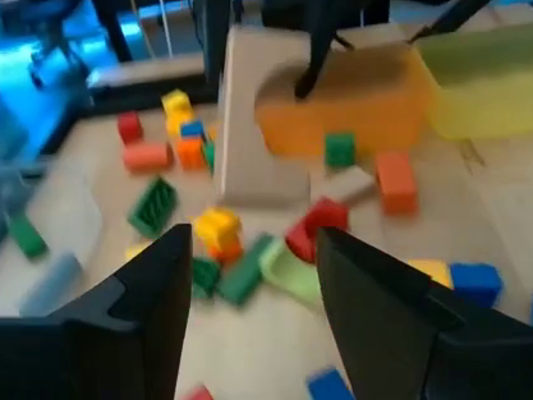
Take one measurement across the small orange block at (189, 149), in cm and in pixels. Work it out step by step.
Physical span ≈ 4.0 cm
Edge pixels: (188, 138), (193, 169)
Apparent span = sqrt((193 - 188)^2 + (169 - 138)^2) = 31 px
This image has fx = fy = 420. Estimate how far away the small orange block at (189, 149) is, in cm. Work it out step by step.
Distance = focal length * physical span / apparent span = 420 * 4.0 / 31 = 54.2 cm
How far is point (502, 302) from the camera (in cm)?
31.4
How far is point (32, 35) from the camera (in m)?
3.176
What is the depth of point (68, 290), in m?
0.422
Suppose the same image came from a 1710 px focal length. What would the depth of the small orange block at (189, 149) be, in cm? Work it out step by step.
Distance = focal length * physical span / apparent span = 1710 * 4.0 / 31 = 220.6 cm
